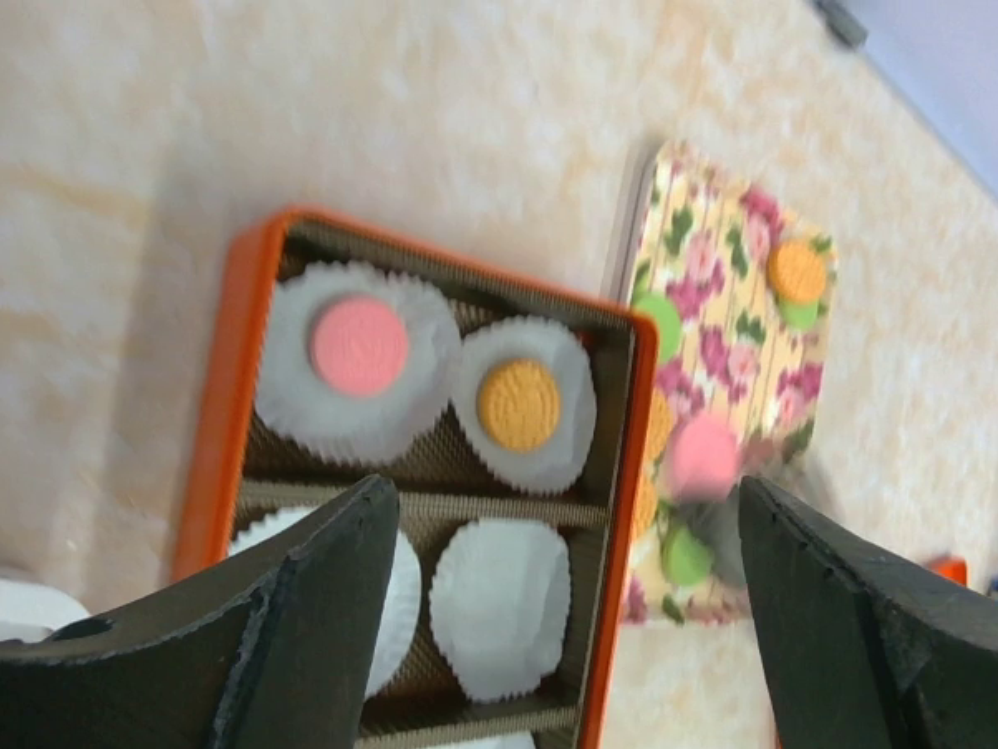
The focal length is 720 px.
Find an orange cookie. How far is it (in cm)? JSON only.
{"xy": [523, 403], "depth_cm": 37.4}
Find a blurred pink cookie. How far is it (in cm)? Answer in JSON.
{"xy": [703, 453], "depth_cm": 48.5}
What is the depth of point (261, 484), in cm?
26.7
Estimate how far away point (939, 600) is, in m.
0.08
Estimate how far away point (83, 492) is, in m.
0.27
